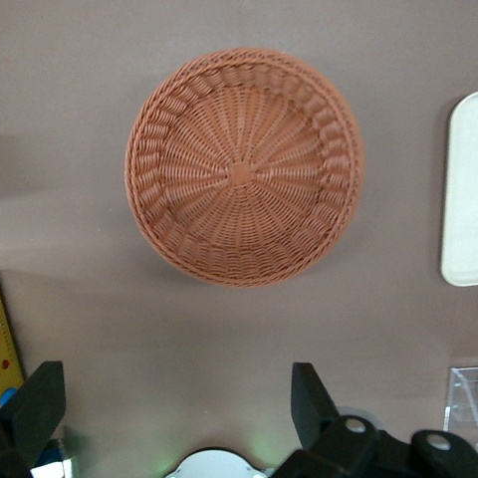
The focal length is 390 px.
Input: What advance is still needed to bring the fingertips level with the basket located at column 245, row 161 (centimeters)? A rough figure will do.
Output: 37 centimeters
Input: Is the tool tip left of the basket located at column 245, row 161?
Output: yes
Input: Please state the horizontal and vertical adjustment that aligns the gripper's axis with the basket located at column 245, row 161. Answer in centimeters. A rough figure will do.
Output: right 6 centimeters and up 10 centimeters
